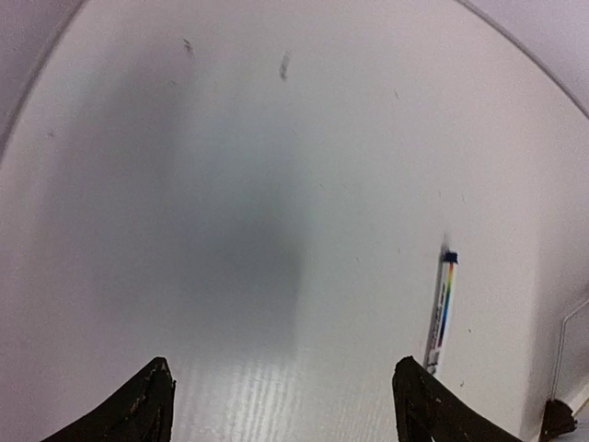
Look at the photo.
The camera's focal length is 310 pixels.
| the surface at (203, 72) / the surface at (60, 401) distance | 22.9 cm |
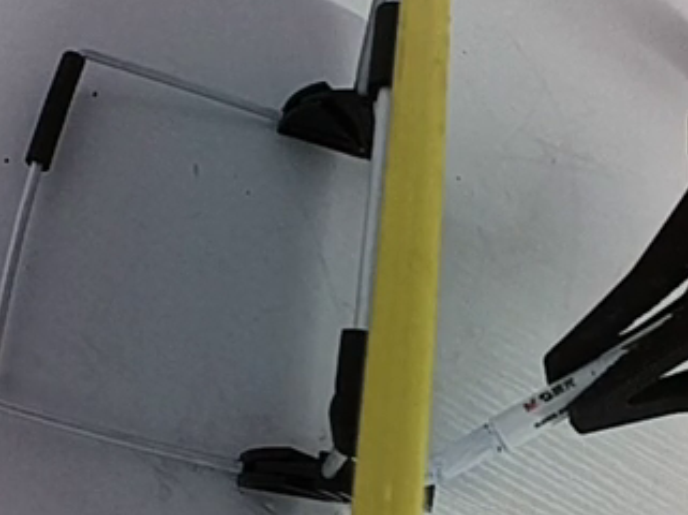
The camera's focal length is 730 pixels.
| the surface at (193, 65) / the surface at (674, 494) distance | 31.5 cm |
